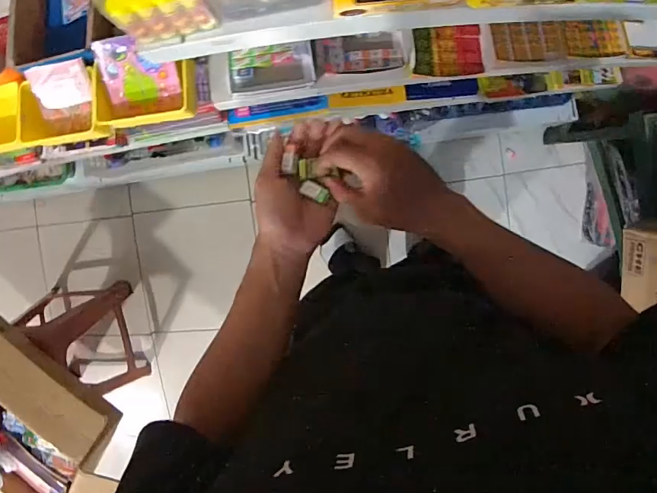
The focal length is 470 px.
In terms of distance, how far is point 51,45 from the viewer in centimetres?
71.2

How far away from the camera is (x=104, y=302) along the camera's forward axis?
1440 millimetres

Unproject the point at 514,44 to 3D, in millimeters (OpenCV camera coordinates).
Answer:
(309, -319, 674)

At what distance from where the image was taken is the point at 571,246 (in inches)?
54.68

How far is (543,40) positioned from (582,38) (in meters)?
0.084

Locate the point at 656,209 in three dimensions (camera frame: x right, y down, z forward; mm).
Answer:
(806, -57, 946)

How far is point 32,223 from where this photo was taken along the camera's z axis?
143.6cm

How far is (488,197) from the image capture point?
4.617 ft

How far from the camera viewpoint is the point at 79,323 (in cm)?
121.0

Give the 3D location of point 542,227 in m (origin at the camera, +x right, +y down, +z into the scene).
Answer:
(0.691, -0.043, 1.411)

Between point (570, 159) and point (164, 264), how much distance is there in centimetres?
138.6

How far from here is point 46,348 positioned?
40.32 inches

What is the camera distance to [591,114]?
1.202 metres

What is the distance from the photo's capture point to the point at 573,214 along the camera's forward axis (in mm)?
1437
